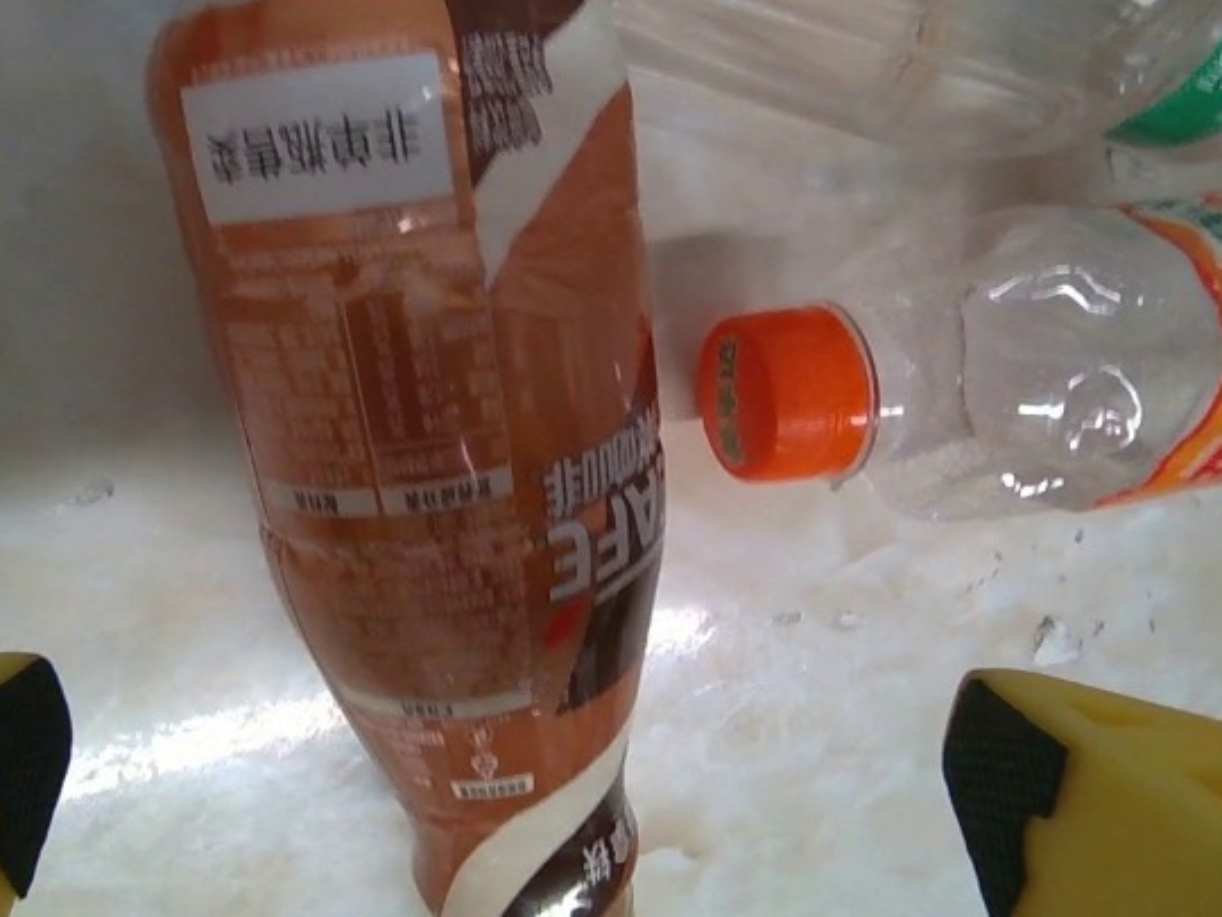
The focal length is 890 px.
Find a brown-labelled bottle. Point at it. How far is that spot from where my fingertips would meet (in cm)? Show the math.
Where the fingertips would meet: at (506, 706), depth ≈ 9.4 cm
Brown-labelled bottle: at (412, 467), depth ≈ 9.7 cm
Forward = object depth - fingertip depth = 9.7 - 9.4 = 0.3 cm
Right of the fingertips ≈ -1.0 cm
Down from the fingertips ≈ -2.5 cm
Distance = √(forward² + right² + down²) = √(0.3² + (-1.0)² + (-2.5)²) = 2.7 cm
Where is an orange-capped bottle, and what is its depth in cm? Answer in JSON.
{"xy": [967, 399], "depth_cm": 15.1}
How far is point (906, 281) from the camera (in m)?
0.19
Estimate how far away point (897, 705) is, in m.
0.20
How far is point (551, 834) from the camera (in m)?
0.13
